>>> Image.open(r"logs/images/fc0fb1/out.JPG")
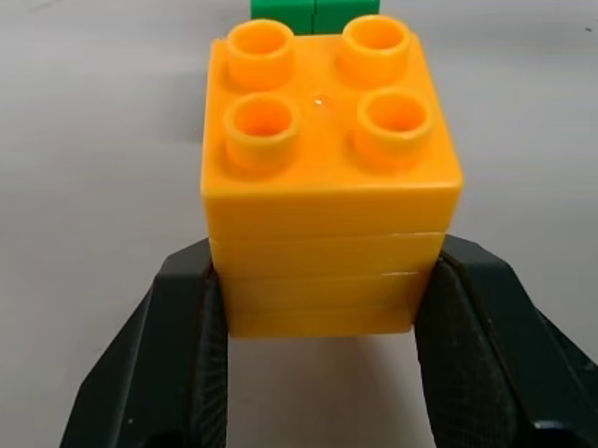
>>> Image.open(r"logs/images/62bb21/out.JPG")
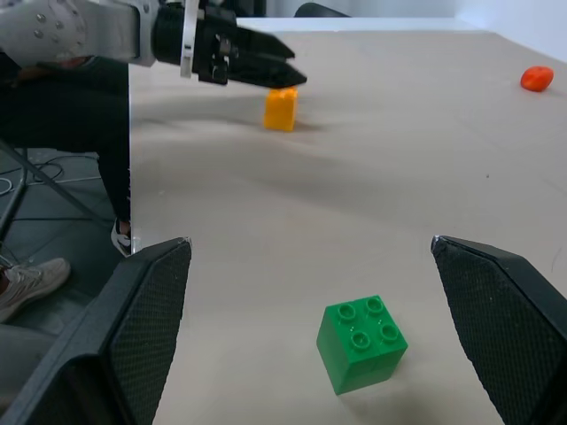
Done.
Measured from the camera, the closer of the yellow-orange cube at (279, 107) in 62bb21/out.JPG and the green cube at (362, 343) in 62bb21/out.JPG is the green cube.
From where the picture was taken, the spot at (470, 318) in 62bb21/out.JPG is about 3.3 in away.
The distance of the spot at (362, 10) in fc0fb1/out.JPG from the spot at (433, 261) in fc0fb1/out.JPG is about 3.3 in.
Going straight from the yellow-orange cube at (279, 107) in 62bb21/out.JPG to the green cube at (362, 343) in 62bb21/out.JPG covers 10.3 in.
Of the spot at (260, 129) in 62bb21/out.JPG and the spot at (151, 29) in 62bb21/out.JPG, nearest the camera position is the spot at (151, 29) in 62bb21/out.JPG.
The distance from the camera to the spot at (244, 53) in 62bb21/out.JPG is 12.5 in.
